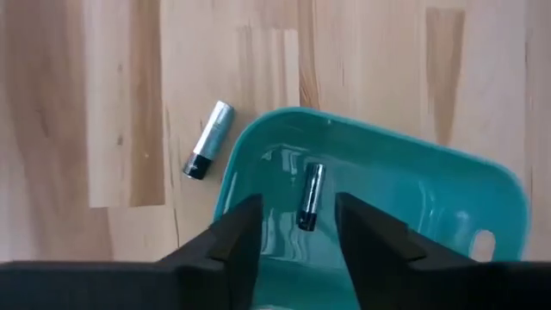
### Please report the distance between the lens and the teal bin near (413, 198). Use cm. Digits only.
19.5

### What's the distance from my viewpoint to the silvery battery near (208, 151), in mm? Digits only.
170

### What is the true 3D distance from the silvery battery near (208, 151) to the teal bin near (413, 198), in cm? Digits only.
14.3

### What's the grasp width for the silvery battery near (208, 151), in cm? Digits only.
1.3

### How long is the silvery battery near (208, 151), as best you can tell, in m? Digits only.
0.050

